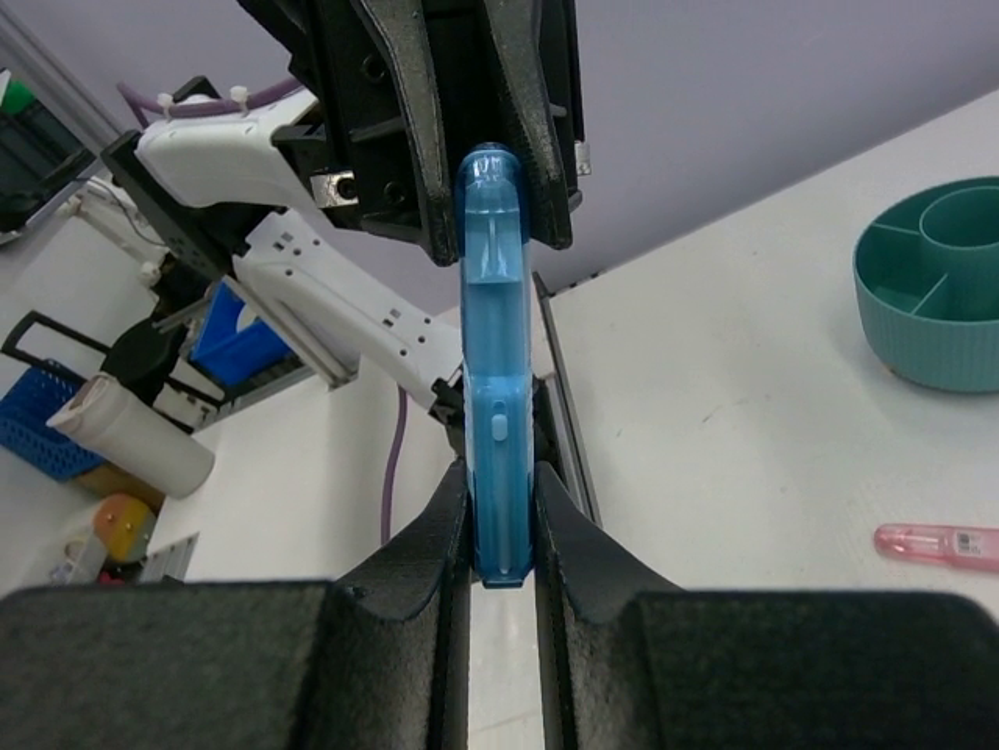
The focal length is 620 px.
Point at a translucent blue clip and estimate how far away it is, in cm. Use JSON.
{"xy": [490, 211], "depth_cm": 10.0}
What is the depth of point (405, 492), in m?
0.656
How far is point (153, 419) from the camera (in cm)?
79.6
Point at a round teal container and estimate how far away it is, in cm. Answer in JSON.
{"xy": [927, 253], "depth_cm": 41.8}
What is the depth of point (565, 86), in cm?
15.9
